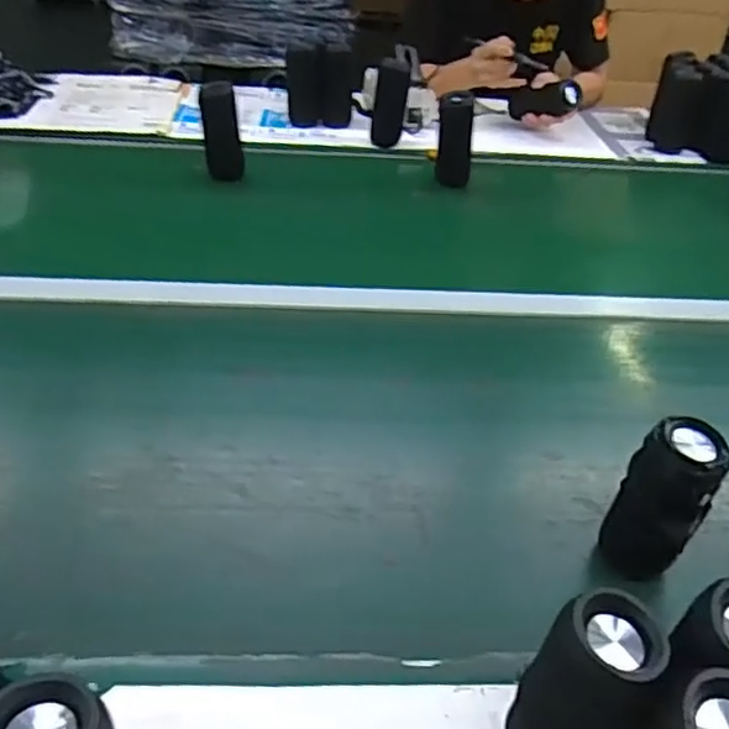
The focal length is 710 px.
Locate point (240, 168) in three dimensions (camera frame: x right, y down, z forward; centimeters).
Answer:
(-22.3, -35.1, 128.2)

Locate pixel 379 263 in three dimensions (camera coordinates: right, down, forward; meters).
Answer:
(0.033, -0.214, 1.518)

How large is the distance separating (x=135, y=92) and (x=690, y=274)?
1244 mm

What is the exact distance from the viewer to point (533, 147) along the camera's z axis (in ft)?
4.828

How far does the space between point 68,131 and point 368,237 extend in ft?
2.005

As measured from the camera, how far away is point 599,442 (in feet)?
3.358

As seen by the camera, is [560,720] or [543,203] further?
[543,203]

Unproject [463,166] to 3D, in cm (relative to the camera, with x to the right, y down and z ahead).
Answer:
(18.4, -36.8, 132.5)

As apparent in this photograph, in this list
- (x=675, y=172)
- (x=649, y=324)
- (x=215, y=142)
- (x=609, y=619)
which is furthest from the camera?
(x=675, y=172)

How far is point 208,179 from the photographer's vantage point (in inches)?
51.39

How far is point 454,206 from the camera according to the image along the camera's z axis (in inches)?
59.07

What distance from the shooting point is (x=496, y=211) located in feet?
4.956

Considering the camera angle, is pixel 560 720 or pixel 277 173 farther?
pixel 277 173

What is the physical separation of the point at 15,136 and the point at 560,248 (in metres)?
1.090

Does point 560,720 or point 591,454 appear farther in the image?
point 591,454

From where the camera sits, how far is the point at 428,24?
1627 millimetres

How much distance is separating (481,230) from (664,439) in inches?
40.48

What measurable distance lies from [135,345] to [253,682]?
822mm

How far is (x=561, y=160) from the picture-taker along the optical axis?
146.4cm

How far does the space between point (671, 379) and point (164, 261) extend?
916 millimetres

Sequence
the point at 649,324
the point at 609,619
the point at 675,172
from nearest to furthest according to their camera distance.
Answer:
the point at 609,619 → the point at 649,324 → the point at 675,172

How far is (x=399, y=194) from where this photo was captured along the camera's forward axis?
1472 mm

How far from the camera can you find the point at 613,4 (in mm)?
2530
